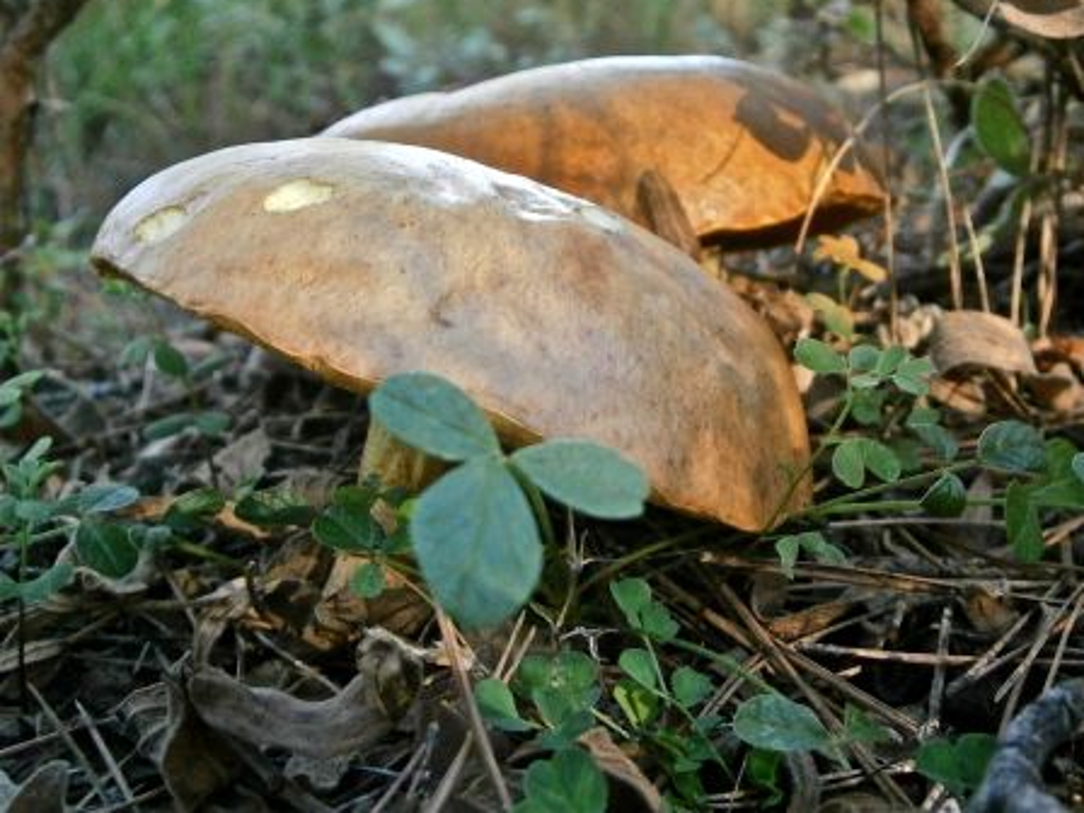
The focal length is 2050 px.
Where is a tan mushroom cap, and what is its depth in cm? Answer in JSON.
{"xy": [480, 303], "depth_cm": 33.6}
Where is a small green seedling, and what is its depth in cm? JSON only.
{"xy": [477, 502], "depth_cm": 27.5}
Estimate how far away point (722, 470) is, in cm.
35.4
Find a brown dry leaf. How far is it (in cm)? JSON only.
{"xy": [289, 717], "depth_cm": 33.7}
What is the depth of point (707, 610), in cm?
38.3
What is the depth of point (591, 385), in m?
0.337
